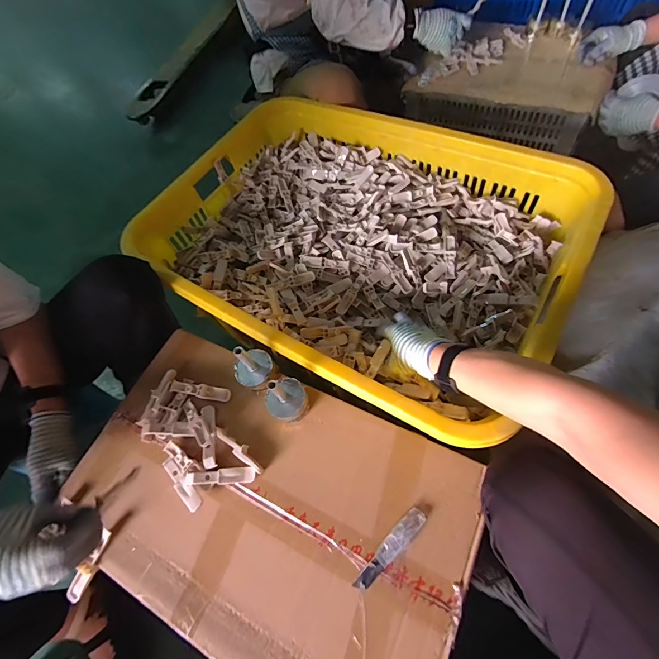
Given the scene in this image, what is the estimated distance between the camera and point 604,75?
101.6 centimetres

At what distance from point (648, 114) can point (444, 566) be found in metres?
1.12

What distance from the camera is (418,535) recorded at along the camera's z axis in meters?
0.47

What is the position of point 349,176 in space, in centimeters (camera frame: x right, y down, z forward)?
(5.0, -37.5, 87.2)

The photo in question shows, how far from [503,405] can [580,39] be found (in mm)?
1309

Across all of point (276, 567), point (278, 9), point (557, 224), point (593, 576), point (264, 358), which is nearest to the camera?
point (593, 576)

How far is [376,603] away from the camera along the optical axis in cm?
44.0

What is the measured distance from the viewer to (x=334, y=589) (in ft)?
1.51

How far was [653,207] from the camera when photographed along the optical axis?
1022 mm

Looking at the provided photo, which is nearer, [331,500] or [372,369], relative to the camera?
[331,500]

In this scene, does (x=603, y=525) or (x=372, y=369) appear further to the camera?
(x=372, y=369)

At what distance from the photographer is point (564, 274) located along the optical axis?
0.58 metres

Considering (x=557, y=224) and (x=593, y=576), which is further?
(x=557, y=224)

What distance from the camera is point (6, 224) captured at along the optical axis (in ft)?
4.32

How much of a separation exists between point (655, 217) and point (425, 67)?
0.82 m

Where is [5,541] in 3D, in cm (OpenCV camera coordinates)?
(-33.6, 22.0, 36.8)

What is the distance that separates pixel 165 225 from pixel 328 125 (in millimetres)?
479

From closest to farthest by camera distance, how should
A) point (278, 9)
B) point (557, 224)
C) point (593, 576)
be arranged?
point (593, 576) < point (557, 224) < point (278, 9)

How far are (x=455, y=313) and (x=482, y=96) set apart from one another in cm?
76.4

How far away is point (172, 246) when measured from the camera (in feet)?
2.76

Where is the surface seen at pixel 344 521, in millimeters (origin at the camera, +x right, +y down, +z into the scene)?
(21, 264, 489)

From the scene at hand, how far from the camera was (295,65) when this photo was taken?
1.03 m

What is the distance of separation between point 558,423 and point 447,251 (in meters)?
0.46
